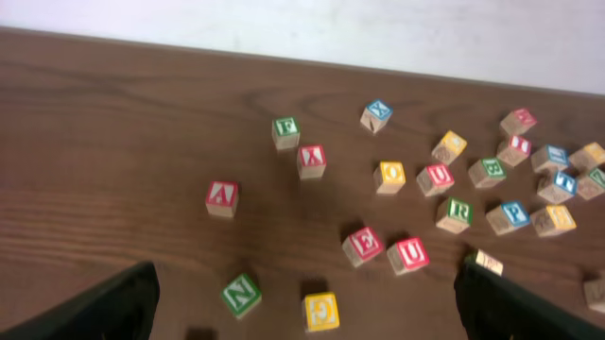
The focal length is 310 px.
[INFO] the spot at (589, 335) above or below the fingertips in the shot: below
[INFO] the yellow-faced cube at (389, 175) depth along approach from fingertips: 10.7 in
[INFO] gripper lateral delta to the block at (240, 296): left 2.4 in
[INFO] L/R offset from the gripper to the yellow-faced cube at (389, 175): right 4.2 in
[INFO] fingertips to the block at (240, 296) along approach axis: 5.4 in
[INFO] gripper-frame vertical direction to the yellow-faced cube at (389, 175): down
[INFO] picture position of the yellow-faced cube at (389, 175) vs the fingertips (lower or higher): higher
